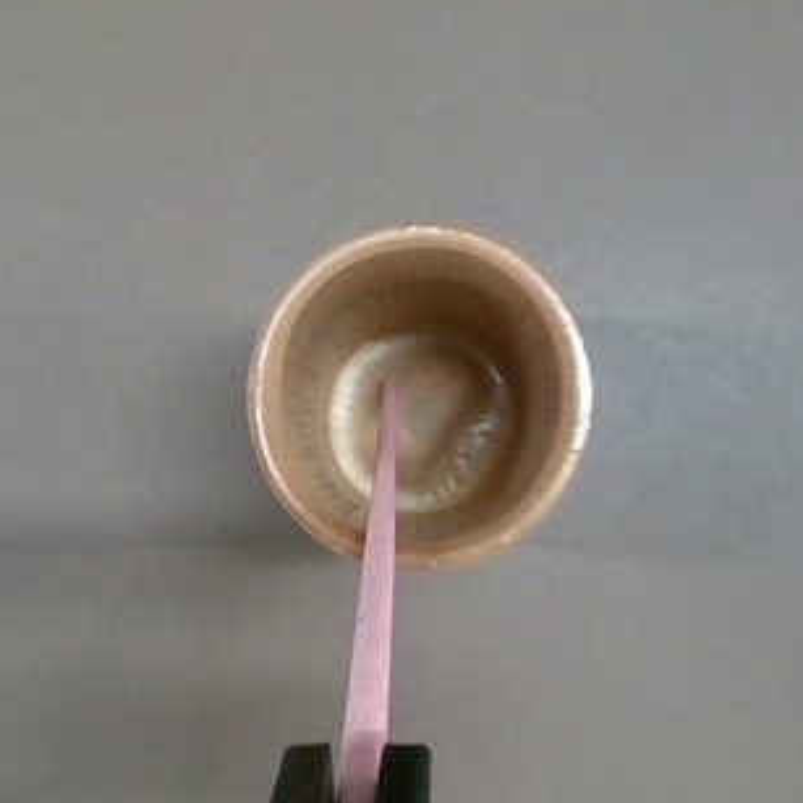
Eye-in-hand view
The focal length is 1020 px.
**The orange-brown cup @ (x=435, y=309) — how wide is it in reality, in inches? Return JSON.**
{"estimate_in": 3.2}

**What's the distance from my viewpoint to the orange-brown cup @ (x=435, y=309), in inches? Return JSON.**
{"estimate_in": 10.8}

